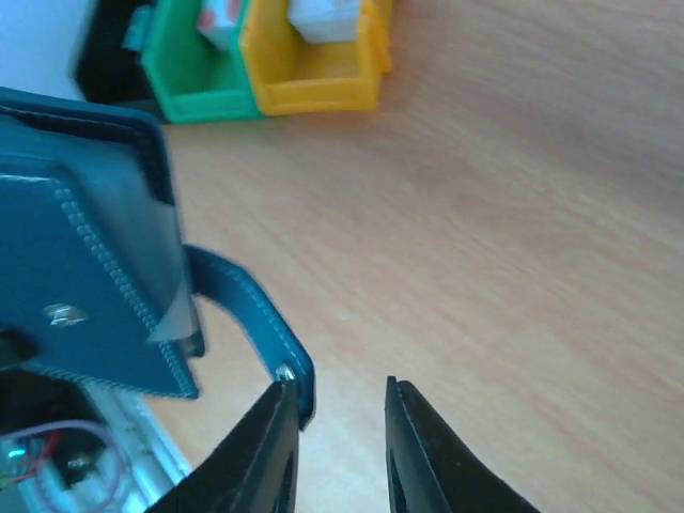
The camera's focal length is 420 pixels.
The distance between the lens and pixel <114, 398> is 17.3 in.
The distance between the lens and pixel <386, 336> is 13.4 in.
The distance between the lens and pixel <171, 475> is 15.4 in.
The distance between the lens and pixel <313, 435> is 13.6 in.
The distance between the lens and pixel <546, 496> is 10.7 in.
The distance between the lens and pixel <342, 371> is 13.7 in.
